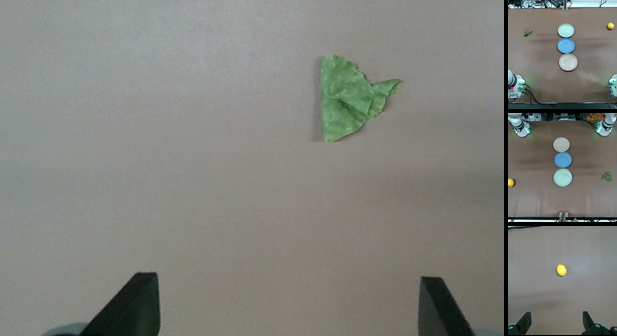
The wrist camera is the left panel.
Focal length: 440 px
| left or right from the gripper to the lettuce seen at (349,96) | right |
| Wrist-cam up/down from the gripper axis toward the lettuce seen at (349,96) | up |
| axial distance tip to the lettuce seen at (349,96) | 42.8 cm |
